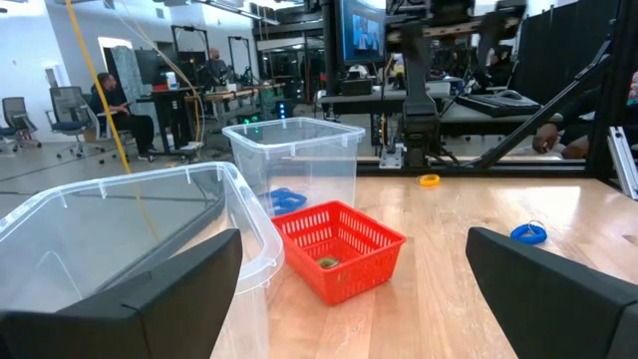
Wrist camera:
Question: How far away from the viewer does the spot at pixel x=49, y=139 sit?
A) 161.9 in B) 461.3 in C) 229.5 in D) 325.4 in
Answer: A) 161.9 in

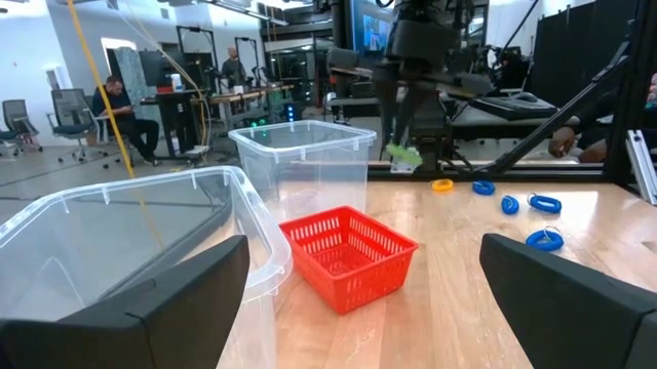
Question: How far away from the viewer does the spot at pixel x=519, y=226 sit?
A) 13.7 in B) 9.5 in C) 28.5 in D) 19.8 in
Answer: D) 19.8 in

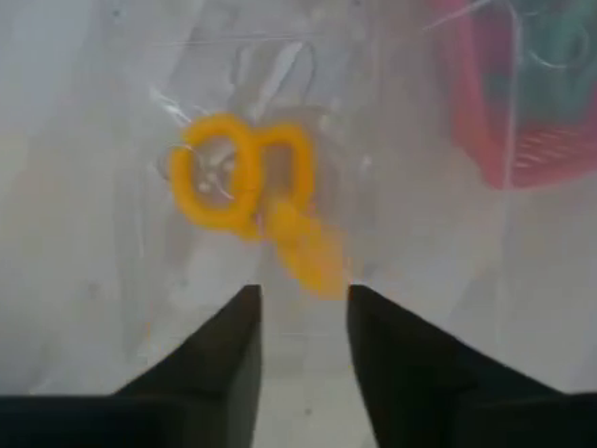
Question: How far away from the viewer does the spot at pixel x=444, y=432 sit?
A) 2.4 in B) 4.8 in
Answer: A) 2.4 in

